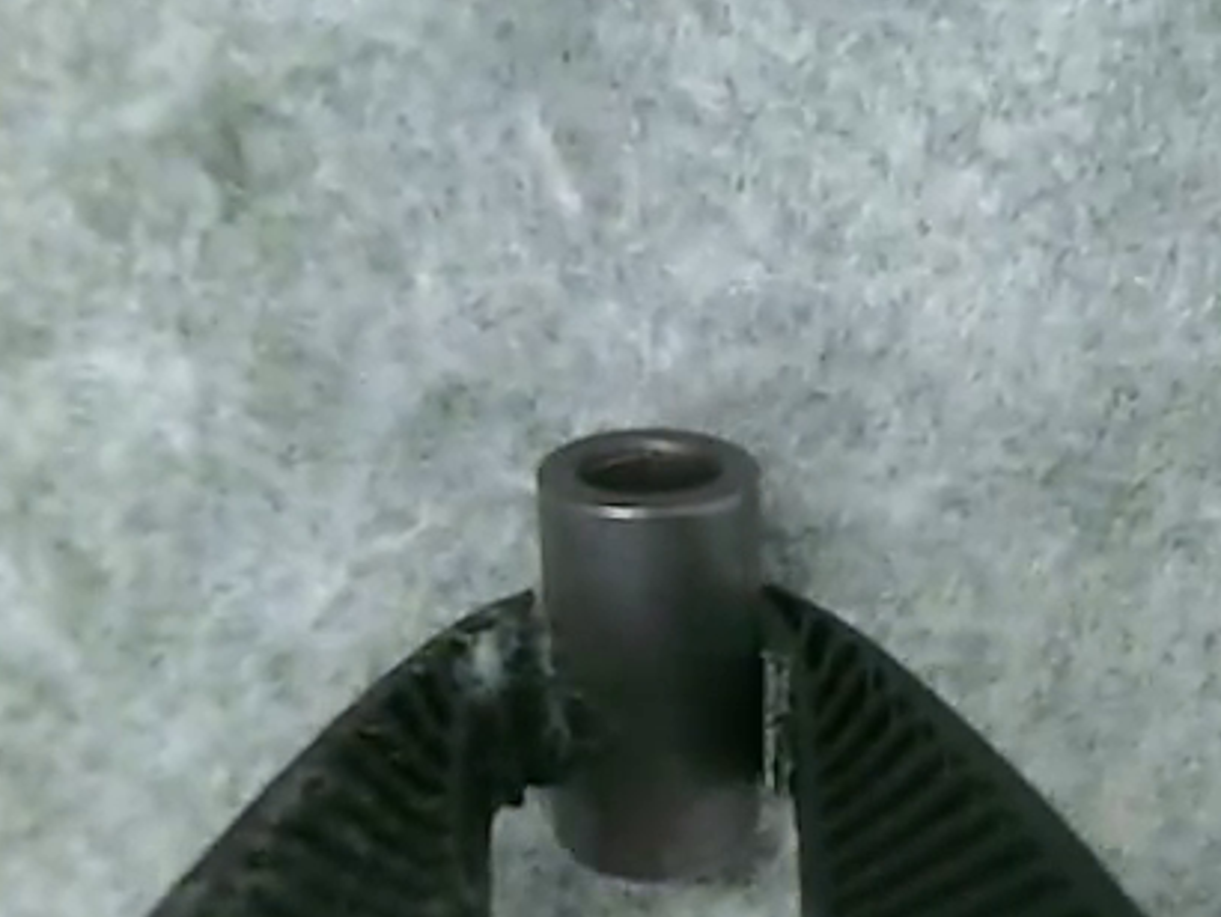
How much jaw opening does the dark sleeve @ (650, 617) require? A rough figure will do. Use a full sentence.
From the image, the width of the dark sleeve @ (650, 617) is estimated at 2 centimetres.
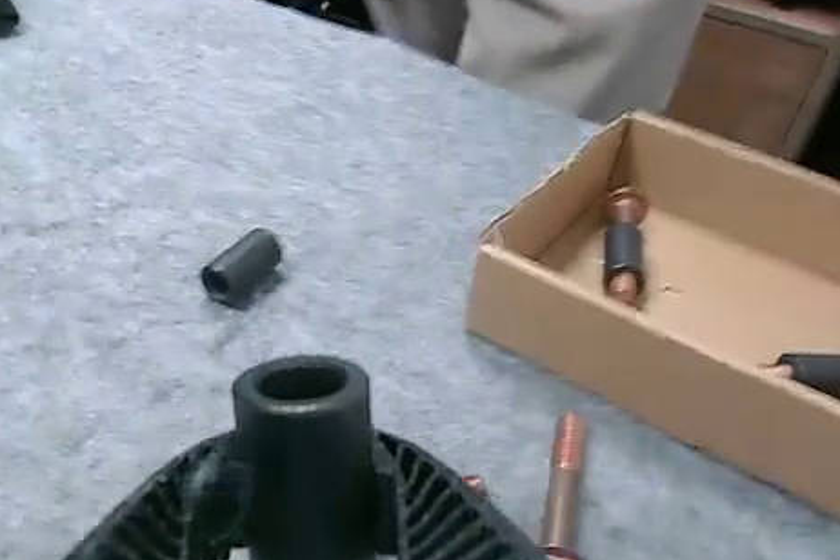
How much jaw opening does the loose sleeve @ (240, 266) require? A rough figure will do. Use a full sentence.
From the image, the width of the loose sleeve @ (240, 266) is estimated at 2 centimetres.
